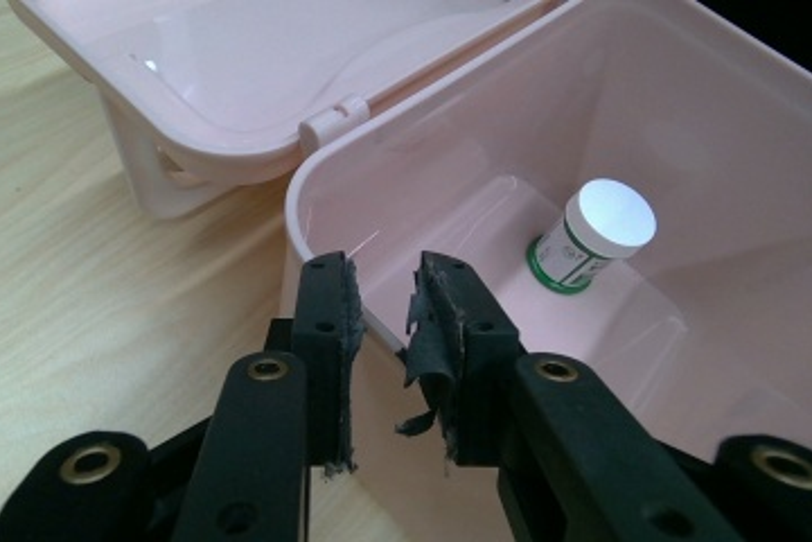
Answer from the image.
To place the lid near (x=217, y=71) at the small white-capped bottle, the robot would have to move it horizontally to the right in the image.
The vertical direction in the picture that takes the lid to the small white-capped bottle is down.
